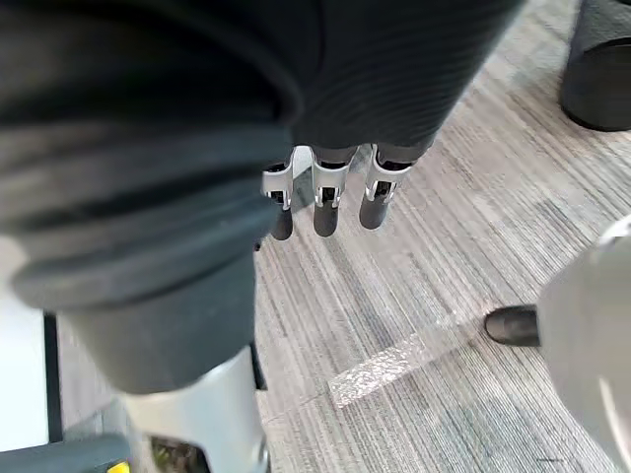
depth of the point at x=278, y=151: 6.1 cm
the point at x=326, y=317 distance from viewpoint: 64.7 cm
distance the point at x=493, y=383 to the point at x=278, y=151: 58.1 cm
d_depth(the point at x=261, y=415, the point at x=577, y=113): 15.4 cm
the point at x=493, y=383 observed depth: 48.9 cm
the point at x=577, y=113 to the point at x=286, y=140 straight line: 68.9 cm
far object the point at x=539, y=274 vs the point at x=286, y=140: the point at x=539, y=274
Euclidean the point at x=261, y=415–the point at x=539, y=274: 61.4 cm
